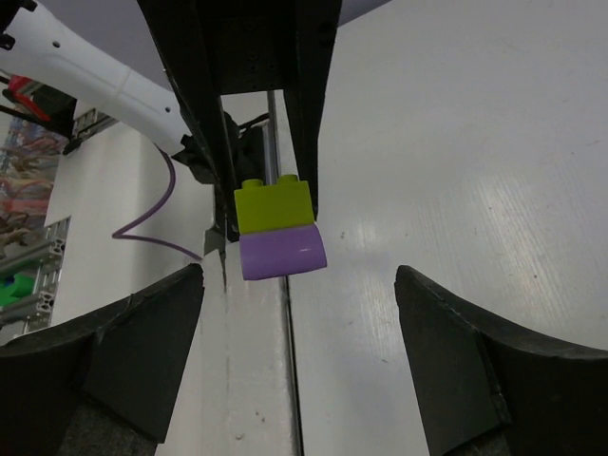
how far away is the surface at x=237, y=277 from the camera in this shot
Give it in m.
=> 0.540
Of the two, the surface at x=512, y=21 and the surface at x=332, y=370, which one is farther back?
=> surface at x=512, y=21
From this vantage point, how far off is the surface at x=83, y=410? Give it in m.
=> 0.072
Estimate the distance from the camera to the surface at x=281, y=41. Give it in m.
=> 0.173
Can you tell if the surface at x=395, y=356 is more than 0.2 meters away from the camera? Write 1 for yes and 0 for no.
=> 1
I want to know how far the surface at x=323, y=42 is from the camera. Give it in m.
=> 0.145
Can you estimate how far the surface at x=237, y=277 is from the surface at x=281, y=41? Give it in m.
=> 0.412
